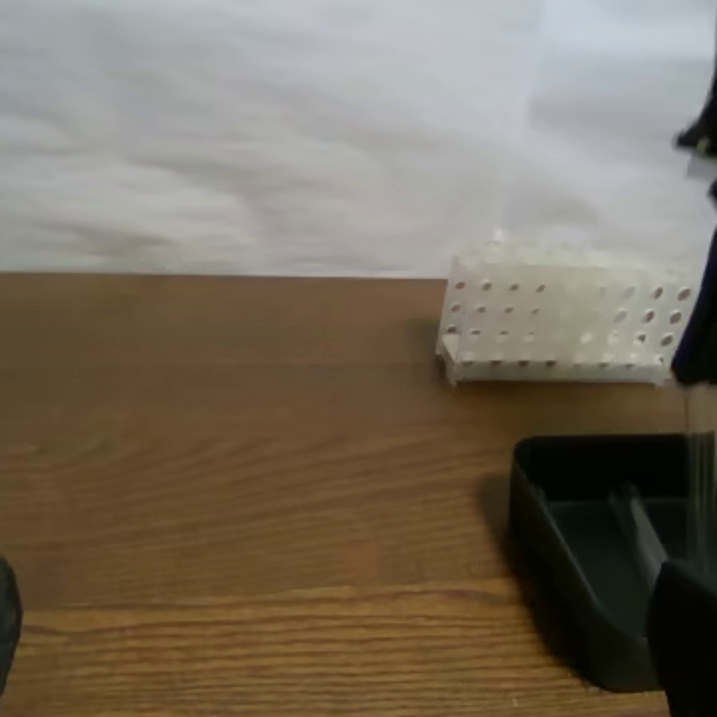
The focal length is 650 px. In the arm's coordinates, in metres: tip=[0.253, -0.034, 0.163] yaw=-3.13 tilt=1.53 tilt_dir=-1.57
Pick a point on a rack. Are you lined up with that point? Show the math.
Rack: pixel (562, 319)
Where the gripper would land if lowered vertically: below the picture
Offset right in the picture: about 0.175 m
Offset up in the picture: about 0.377 m
Picture right, in the arm's axes = (cos(yaw), sin(yaw)) = (cos(-3.13), sin(-3.13)) = (-1.000, -0.012)
Picture up, in the arm's axes = (-sin(yaw), cos(yaw)) = (0.012, -1.000)
Move = offset right * picture right + offset up * picture up = 0.175 * (-1.000, -0.012) + 0.377 * (0.012, -1.000) = (-0.170, -0.379) m
New position = tip + move = (0.253, -0.034) + (-0.170, -0.379) = (0.083, -0.413) m
Distance to move = sqrt((-0.170)^2 + (-0.379)^2) = 0.415 m
Lined up (within 0.02 m)? 0.415 >= 0.02, so no
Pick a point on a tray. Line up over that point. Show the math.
Tray: pixel (562, 558)
Where the gripper would land if lowered vertically: below the picture
Offset right in the picture: about 0.115 m
Offset up in the picture: about 0.151 m
Picture right, in the arm's axes = (cos(yaw), sin(yaw)) = (cos(-3.13), sin(-3.13)) = (-1.000, -0.012)
Picture up, in the arm's axes = (-sin(yaw), cos(yaw)) = (0.012, -1.000)
Move = offset right * picture right + offset up * picture up = 0.115 * (-1.000, -0.012) + 0.151 * (0.012, -1.000) = (-0.113, -0.152) m
New position = tip + move = (0.253, -0.034) + (-0.113, -0.152) = (0.140, -0.186) m
Distance to move = sqrt((-0.113)^2 + (-0.152)^2) = 0.189 m
Lined up to begin with (within 0.02 m)? 0.189 >= 0.02, so no
